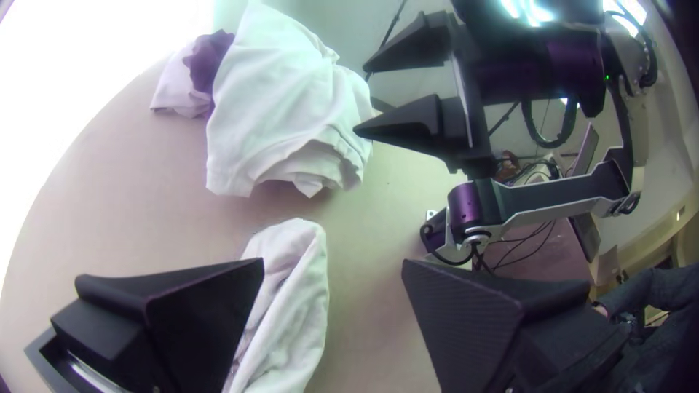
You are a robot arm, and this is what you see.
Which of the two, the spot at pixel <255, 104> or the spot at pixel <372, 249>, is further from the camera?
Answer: Farther: the spot at pixel <372, 249>
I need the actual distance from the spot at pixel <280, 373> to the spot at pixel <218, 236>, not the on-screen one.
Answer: It comes to 17.5 cm.
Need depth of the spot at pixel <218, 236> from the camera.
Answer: I'd say 28.5 cm.
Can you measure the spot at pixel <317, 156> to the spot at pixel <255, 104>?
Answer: Looks like 9.4 cm.
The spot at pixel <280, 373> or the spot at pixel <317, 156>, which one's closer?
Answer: The spot at pixel <280, 373>, it seems.
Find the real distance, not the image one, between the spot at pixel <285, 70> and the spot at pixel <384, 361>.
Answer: About 38.2 cm, straight-line.
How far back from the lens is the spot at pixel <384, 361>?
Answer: About 26.2 cm from the camera.
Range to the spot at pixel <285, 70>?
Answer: Around 27.9 cm.
